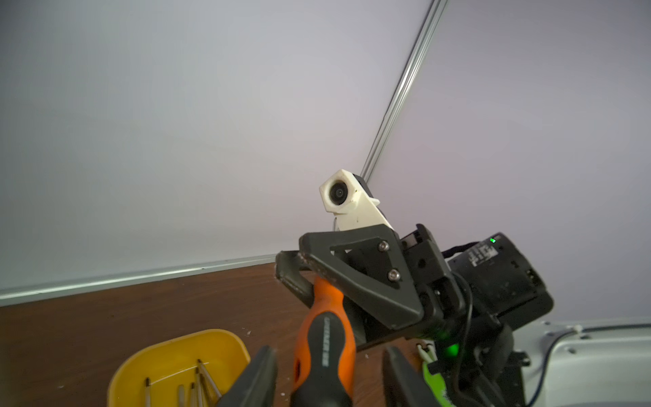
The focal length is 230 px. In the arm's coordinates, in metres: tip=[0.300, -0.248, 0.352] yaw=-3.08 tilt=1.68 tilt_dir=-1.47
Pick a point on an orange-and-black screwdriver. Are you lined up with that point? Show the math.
Orange-and-black screwdriver: at (324, 338)
Spot straight below the gripper: (325, 348)
Error right in the image ~ -0.004 m
Error up in the image ~ -0.007 m, after correcting for the viewing angle (in raw pixels, the point is above the landing spot)
Image right, in the arm's axes = (cos(yaw), sin(yaw)) = (cos(-3.08), sin(-3.08)) = (-0.998, -0.062)
Image up, in the arm's axes = (-sin(yaw), cos(yaw)) = (0.062, -0.998)
Move = error right * image right + error up * image up = -0.004 * (-0.998, -0.062) + (-0.007) * (0.062, -0.998) = (0.004, 0.007) m
Target = tip + move = (0.300, -0.248) + (0.004, 0.007) = (0.304, -0.241) m
Length of the move = sqrt(0.004**2 + 0.007**2) = 0.008 m
Lined up (within 0.02 m)? 0.008 < 0.02, so yes
